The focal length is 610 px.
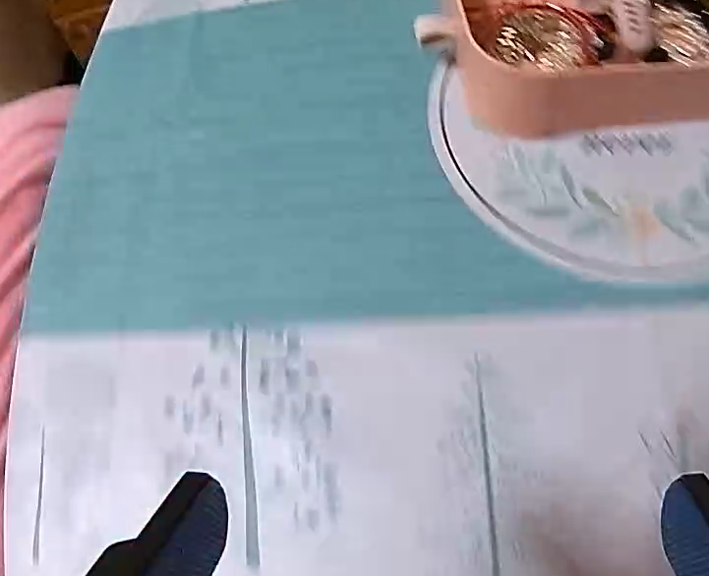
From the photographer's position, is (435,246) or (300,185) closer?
(435,246)

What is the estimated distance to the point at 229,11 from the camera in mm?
373

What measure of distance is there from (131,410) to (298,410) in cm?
8.3

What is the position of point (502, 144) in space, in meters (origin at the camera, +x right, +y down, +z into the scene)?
(0.074, -0.074, 0.296)

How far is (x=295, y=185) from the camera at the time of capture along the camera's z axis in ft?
0.995

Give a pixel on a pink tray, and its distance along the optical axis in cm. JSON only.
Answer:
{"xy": [613, 101], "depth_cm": 26.9}

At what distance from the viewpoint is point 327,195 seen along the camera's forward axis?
298mm

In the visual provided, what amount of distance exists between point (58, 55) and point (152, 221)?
1.198 m

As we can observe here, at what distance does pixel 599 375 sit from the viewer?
24.0 centimetres

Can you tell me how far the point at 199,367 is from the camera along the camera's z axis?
27.1 cm

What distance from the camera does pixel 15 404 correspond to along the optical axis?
28.0 centimetres

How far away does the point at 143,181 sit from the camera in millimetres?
322

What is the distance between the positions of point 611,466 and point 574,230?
0.111 meters

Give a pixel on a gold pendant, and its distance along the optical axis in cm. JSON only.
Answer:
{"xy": [528, 37], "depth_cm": 30.7}

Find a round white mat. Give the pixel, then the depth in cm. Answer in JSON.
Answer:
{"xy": [619, 202], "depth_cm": 27.3}

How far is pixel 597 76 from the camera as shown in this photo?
0.828 ft

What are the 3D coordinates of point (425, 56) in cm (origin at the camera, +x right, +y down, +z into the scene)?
(3.8, -13.3, 32.8)

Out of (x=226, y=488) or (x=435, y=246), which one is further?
(x=435, y=246)

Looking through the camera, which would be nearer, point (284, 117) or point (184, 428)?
point (184, 428)

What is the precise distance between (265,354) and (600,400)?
0.147m
